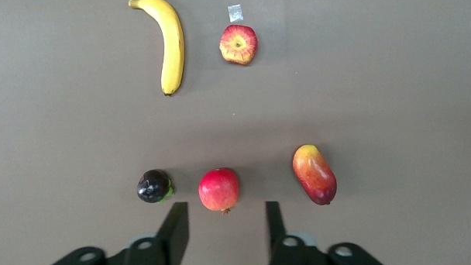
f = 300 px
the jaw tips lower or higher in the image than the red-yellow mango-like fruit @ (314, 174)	lower
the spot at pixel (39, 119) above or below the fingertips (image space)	above
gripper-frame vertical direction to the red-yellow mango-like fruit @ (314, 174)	down
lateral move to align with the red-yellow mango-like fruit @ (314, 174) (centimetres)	right: 14
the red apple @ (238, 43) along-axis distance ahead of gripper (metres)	0.37
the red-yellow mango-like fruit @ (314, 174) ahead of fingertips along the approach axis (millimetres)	374
